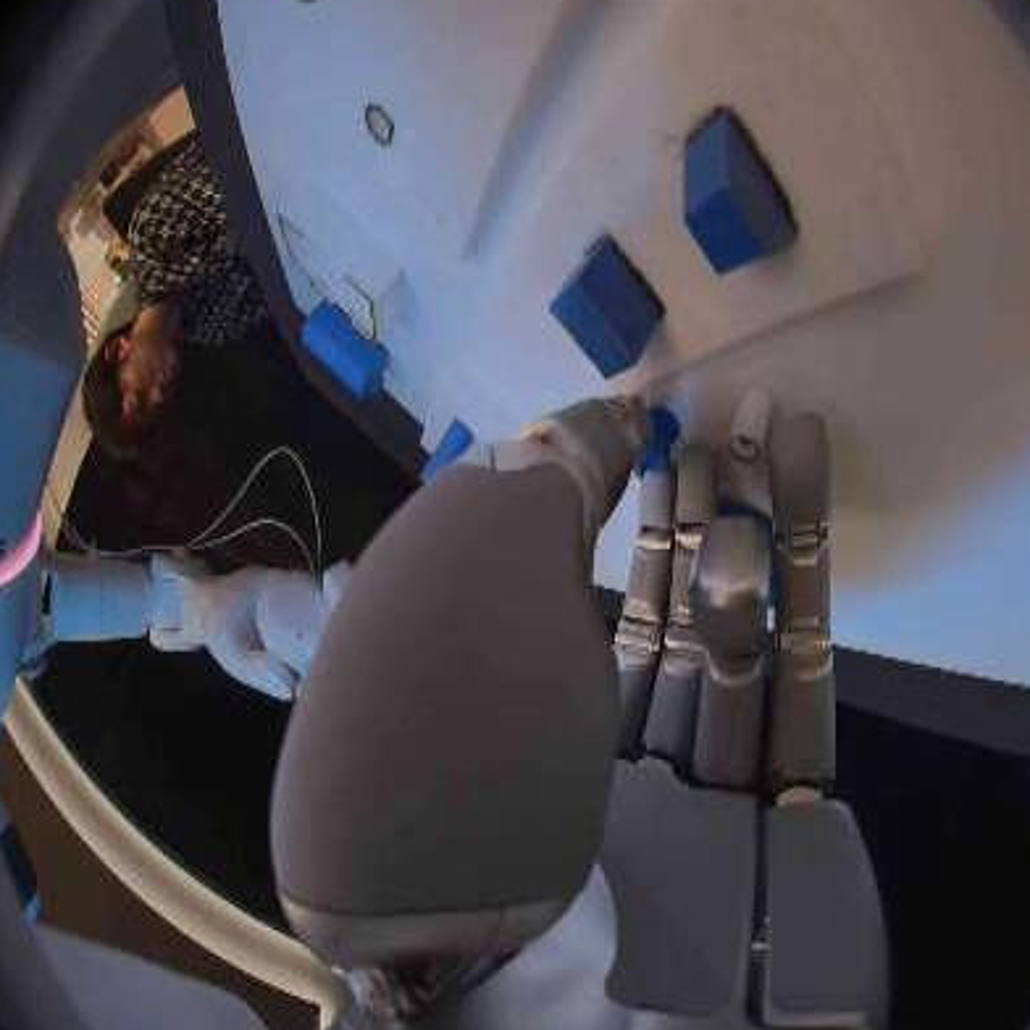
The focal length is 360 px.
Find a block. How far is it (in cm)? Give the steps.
Pixel: (603, 306)
Edge pixels: (576, 269), (643, 350)
Size in the image = √((643 - 576)² + (350 - 269)²) = 105 px
True size ≈ 2.1 cm
Depth = focal length · true size / size in the image = 360 · 2.1 / 105 = 7.2 cm
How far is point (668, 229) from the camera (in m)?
0.062
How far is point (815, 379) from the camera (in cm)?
7.2
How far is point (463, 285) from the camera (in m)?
0.119
